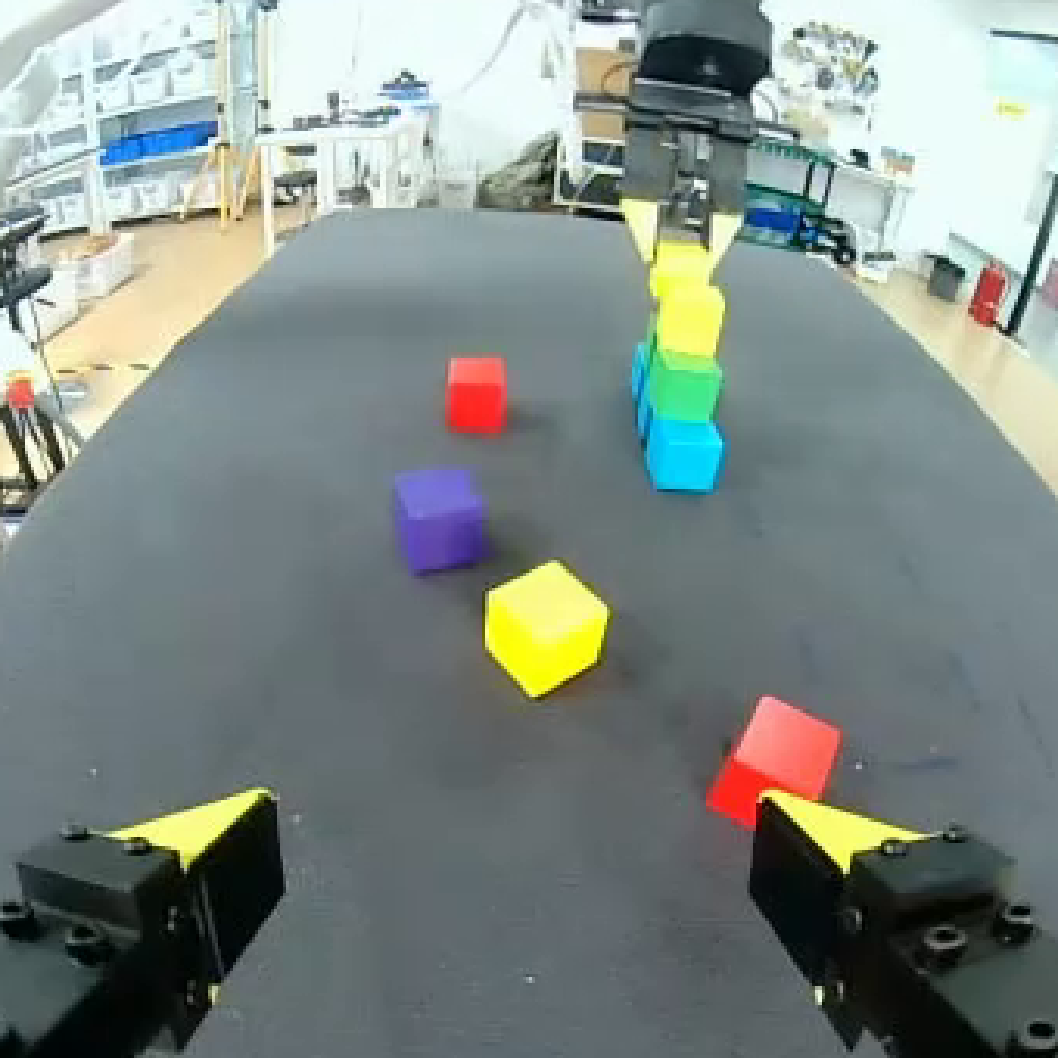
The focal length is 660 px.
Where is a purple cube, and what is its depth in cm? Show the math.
Location: (440, 508)
Edges: (440, 471), (440, 567)
Size in the image = 567 - 471 = 96 px
Real size ≈ 4.0 cm
Depth = focal length * real size / size in the image = 660 * 4.0 / 96 = 27.5 cm
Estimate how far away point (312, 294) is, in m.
0.50
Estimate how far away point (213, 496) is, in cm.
29.7
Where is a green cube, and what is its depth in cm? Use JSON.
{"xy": [683, 384], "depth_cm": 30.9}
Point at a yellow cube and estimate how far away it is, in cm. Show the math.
Location: (543, 617)
Edges: (504, 587), (586, 668)
Size in the image = sqrt((586 - 504)^2 + (668 - 587)^2) = 115 px
Real size ≈ 4.1 cm
Depth = focal length * real size / size in the image = 660 * 4.1 / 115 = 23.5 cm
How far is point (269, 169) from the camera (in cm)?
204.9
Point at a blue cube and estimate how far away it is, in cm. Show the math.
Location: (683, 452)
Edges: (645, 454), (723, 454)
Size in the image = 723 - 645 = 78 px
Real size ≈ 3.9 cm
Depth = focal length * real size / size in the image = 660 * 3.9 / 78 = 33.0 cm
